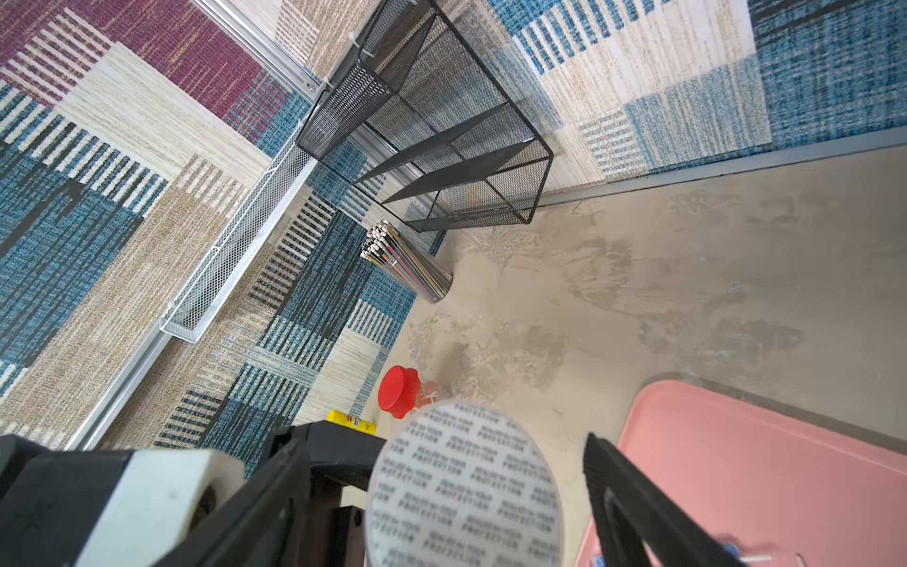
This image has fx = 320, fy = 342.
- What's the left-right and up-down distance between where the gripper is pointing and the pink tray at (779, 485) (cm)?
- 25.2 cm right / 15.1 cm down
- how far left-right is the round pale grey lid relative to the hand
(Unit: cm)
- 0.4 cm right
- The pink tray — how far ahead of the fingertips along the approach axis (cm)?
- Approx. 9.2 cm
